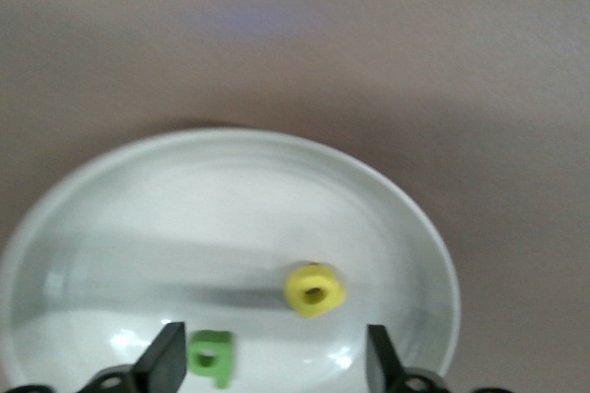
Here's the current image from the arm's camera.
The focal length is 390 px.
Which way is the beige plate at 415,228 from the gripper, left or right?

Right.

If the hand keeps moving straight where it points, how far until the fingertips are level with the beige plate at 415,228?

Roughly 0.7 centimetres.

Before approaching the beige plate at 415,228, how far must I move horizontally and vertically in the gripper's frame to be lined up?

5.7 centimetres to the right, then 4.6 centimetres up.

